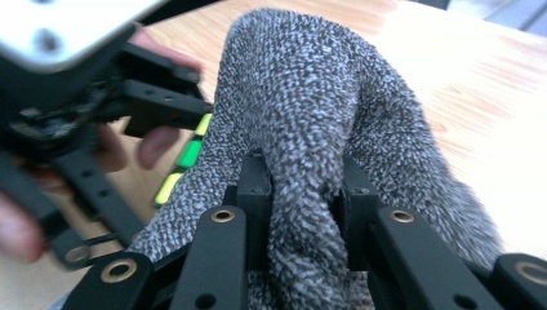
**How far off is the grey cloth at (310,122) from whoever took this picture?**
0.079 meters

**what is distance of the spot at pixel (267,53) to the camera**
0.094 meters

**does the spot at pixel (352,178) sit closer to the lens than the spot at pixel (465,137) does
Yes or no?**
yes

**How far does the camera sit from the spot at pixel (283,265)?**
0.071 meters

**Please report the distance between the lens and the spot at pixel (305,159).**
0.075 meters

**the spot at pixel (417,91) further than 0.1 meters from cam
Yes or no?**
yes

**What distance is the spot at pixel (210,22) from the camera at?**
0.419 meters

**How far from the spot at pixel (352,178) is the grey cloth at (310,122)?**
0.021 meters

